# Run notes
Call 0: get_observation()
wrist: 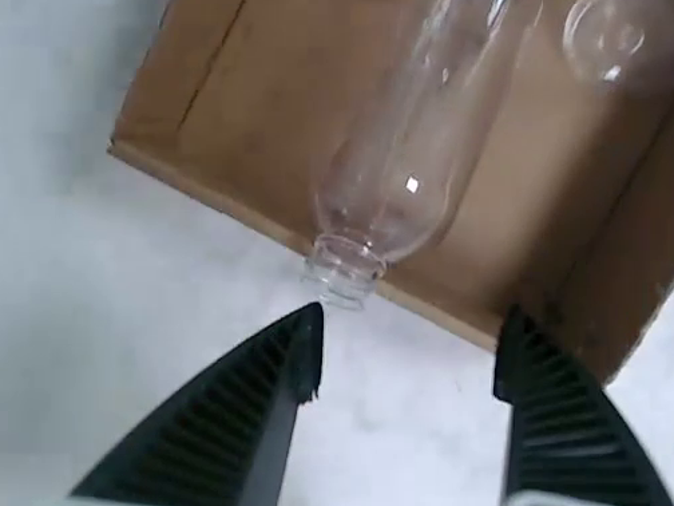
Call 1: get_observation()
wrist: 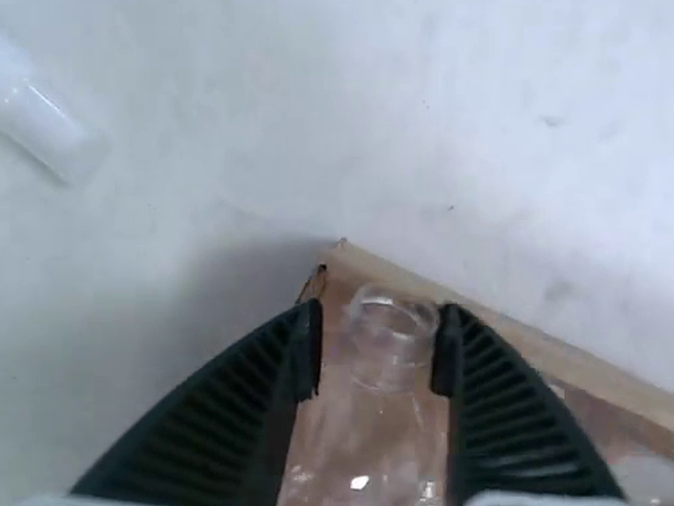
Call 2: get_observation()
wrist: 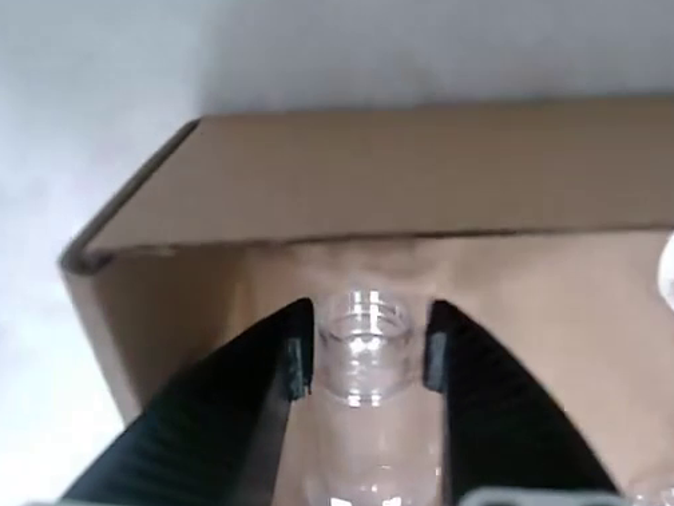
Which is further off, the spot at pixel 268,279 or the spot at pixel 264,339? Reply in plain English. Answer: Between the spot at pixel 268,279 and the spot at pixel 264,339, the more distant from the lens is the spot at pixel 268,279.
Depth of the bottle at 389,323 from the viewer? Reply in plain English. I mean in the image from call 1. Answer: The z-distance from the camera to the bottle at 389,323 is 0.144 m.
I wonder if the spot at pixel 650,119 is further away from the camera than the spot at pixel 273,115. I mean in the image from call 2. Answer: no
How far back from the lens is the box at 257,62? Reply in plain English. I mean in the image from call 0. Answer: The image puts the box at 257,62 at a depth of 0.230 m.
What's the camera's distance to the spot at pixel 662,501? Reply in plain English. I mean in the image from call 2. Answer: The camera sees the spot at pixel 662,501 at a depth of 0.192 m.
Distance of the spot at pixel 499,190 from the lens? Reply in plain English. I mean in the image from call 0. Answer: From the lens, the spot at pixel 499,190 is about 0.230 m away.
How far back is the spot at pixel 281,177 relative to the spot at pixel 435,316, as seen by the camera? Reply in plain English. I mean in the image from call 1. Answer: Measured from the camera, the spot at pixel 281,177 sits behind the spot at pixel 435,316 by 0.026 m.
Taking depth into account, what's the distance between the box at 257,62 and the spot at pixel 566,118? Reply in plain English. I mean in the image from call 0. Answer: Taking depth into account, the box at 257,62 and the spot at pixel 566,118 are 0.119 m apart.
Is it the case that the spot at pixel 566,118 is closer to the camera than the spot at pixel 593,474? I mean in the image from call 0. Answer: no
